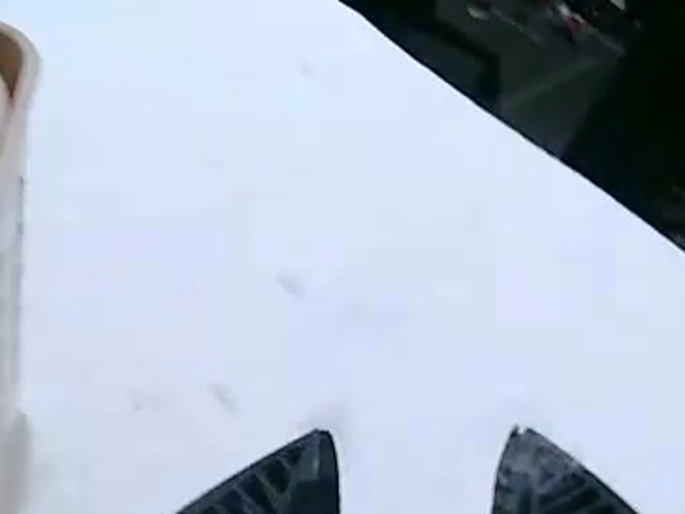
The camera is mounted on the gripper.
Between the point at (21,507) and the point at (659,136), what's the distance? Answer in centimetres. About 141.8 centimetres.
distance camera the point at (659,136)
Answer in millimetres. 1499 millimetres.
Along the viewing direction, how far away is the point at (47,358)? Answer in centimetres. I'd estimate 32.9 centimetres.
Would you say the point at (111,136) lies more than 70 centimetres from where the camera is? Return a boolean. false
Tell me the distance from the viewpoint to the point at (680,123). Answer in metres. 1.489 metres from the camera.
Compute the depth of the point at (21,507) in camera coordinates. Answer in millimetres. I'd estimate 285 millimetres.
